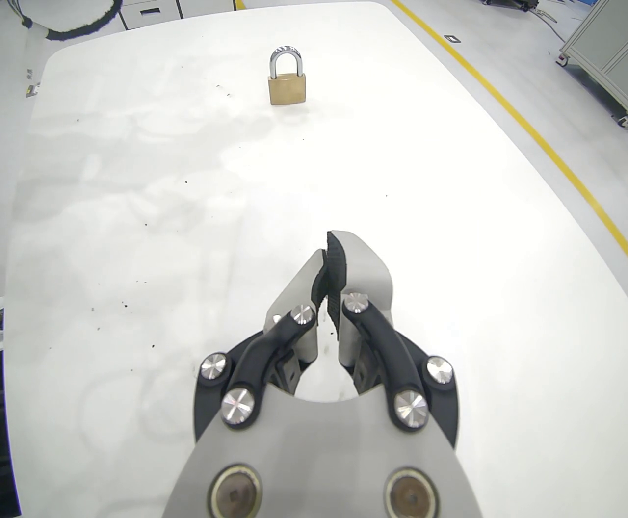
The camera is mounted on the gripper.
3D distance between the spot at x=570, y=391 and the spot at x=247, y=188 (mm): 351
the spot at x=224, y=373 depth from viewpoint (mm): 67
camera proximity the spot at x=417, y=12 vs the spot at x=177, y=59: spot at x=177, y=59
